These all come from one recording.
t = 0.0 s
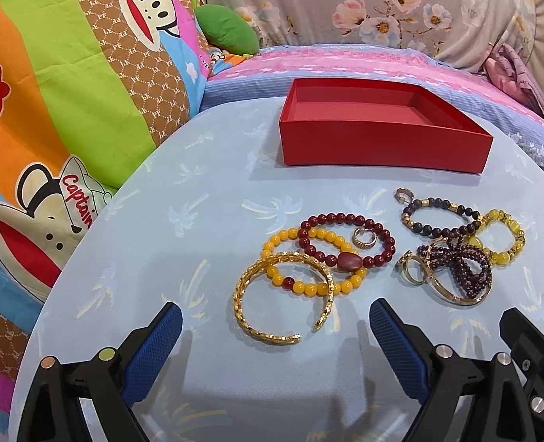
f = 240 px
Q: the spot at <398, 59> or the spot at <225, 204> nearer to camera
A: the spot at <225, 204>
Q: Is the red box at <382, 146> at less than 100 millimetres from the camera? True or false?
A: false
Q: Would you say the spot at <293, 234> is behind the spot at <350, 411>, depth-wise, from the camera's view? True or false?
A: true
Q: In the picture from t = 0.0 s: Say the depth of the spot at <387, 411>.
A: 83 millimetres
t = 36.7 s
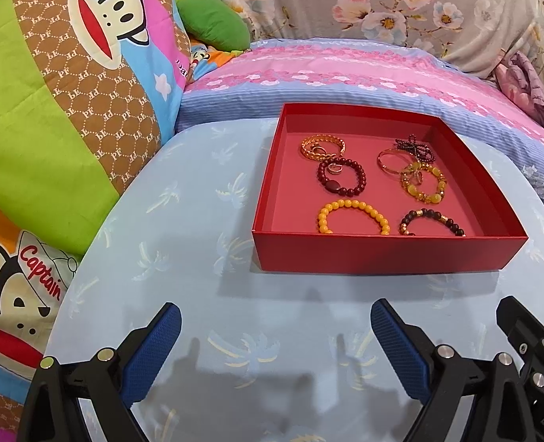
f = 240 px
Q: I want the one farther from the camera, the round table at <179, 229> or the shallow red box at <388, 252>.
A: the round table
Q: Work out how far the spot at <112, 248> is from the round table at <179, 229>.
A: 84 millimetres
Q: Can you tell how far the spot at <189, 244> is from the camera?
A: 221 millimetres
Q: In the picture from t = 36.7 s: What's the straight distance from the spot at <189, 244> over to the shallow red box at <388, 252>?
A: 173 millimetres
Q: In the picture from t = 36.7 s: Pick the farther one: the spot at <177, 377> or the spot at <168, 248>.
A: the spot at <168, 248>
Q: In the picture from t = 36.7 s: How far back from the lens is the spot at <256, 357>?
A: 147 millimetres
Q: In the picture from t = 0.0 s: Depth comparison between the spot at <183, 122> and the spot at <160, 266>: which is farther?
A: the spot at <183, 122>
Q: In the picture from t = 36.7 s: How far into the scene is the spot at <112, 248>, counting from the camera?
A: 226 millimetres
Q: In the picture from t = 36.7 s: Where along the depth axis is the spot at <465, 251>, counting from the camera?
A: 143 millimetres
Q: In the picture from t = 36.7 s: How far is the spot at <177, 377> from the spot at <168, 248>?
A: 123 millimetres
